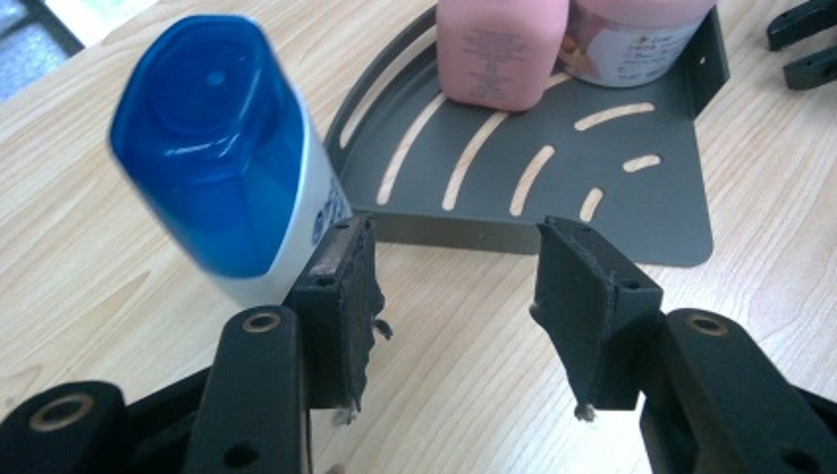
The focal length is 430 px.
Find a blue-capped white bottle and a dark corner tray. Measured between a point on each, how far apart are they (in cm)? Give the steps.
Blue-capped white bottle: at (222, 149), depth ~ 8.7 cm
Dark corner tray: at (551, 168), depth ~ 26.7 cm
Difference in the image plane ~ 12.5 cm
Depth difference = 26.7 - 8.7 = 18.0 cm
Total distance = sqrt(difference in the image plane**2 + depth difference**2) = sqrt(12.5**2 + 18.0**2) = 21.9 cm
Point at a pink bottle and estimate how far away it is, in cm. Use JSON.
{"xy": [504, 50], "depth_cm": 23.1}
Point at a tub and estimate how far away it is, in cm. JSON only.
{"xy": [632, 34], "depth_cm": 24.5}
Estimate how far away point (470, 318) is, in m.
0.234
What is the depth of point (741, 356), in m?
0.063
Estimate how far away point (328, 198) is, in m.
0.130
